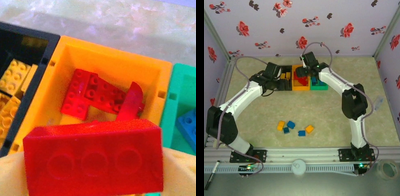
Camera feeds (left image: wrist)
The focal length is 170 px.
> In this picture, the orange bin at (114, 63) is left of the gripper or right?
right
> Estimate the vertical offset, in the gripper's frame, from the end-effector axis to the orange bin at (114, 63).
0.020m up
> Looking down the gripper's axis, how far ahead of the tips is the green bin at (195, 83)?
0.087m
